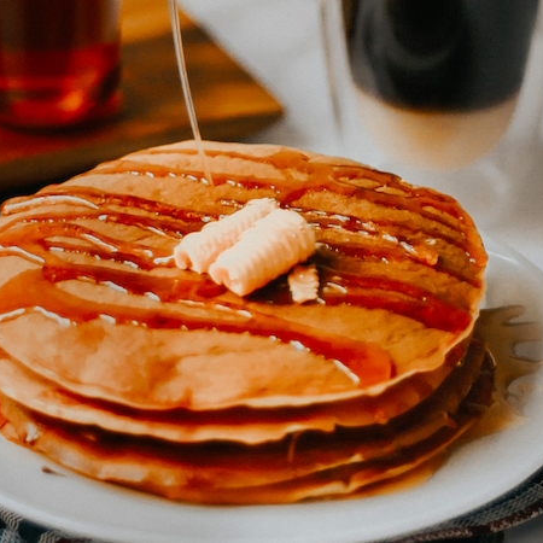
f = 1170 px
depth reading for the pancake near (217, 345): 321 millimeters
